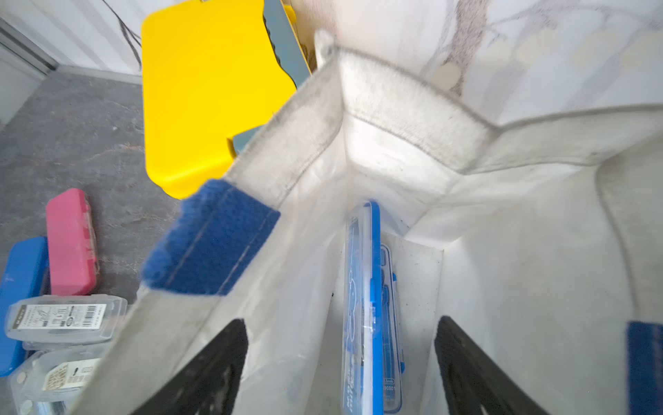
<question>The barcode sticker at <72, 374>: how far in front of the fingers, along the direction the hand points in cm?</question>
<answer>8.0</answer>
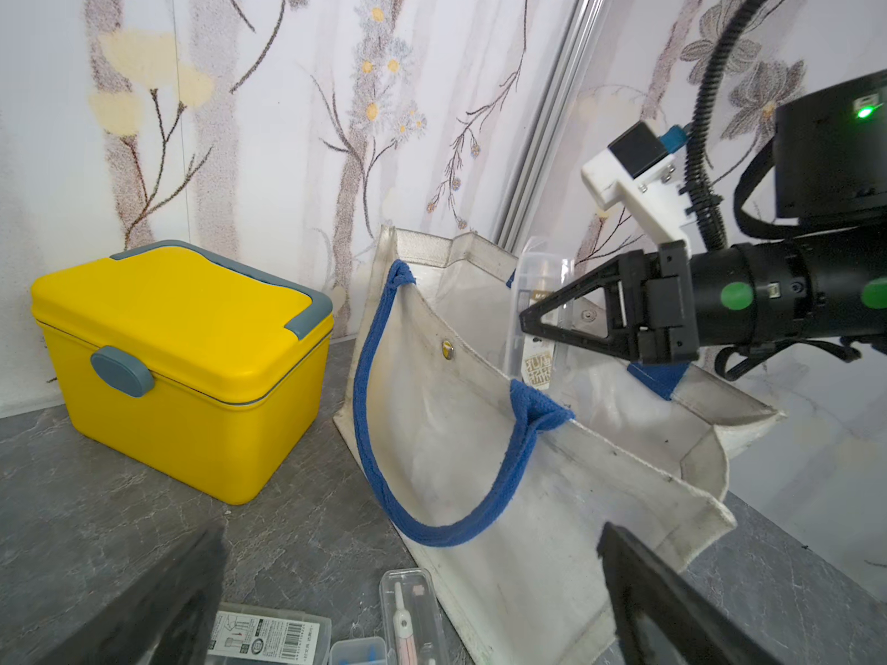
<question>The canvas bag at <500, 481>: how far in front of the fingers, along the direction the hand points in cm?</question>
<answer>8.5</answer>
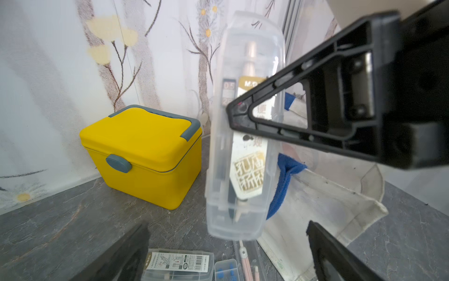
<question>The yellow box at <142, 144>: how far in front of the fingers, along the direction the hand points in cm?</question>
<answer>18.9</answer>
